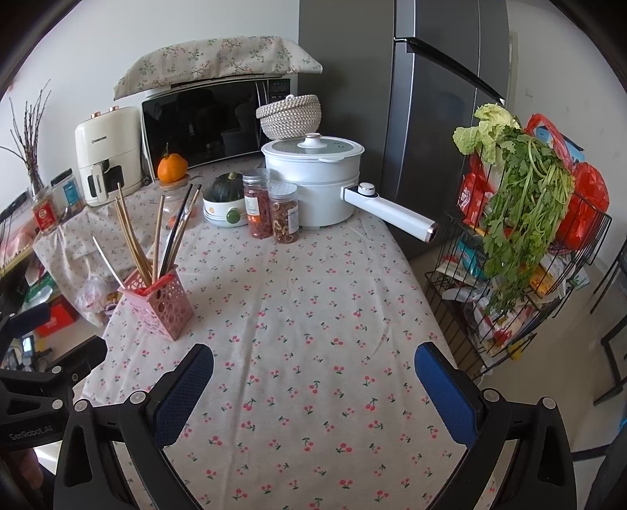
Let me know the depth of the surface at (486, 199). Answer in m.
0.347 m
Identify the one closer to the camera: the white electric pot near (313, 181) or the microwave near (211, 122).
the white electric pot
What's the distance to the bowl near (219, 212) from the camera position (m)?
0.512 m
